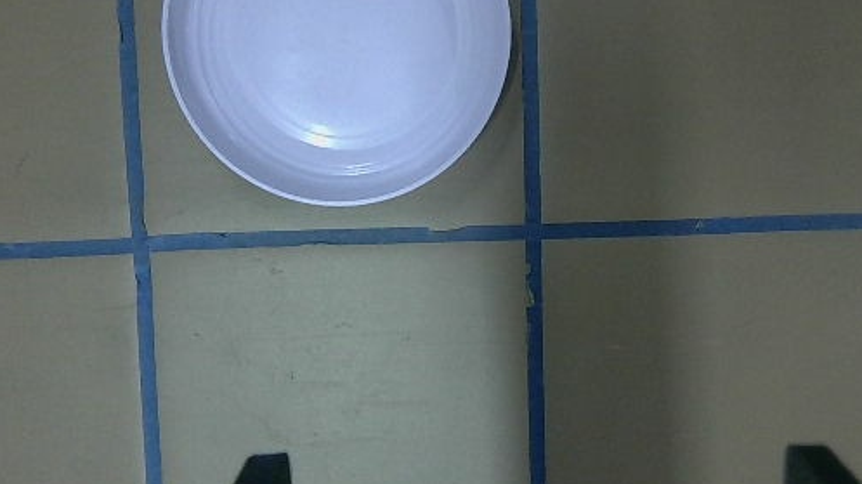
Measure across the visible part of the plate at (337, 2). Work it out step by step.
Physical span: about 20.2 cm
Opposite edges: (163, 30), (509, 30)
Span in the image = 509 - 163 = 346 px
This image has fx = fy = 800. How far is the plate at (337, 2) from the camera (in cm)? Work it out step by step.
Depth = focal length * physical span / span in the image = 800 * 20.2 / 346 = 46.7 cm
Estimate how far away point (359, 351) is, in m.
0.505
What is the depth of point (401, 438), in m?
0.510
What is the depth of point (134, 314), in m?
0.503
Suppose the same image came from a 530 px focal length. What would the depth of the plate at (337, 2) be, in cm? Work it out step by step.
Depth = focal length * physical span / span in the image = 530 * 20.2 / 346 = 30.9 cm
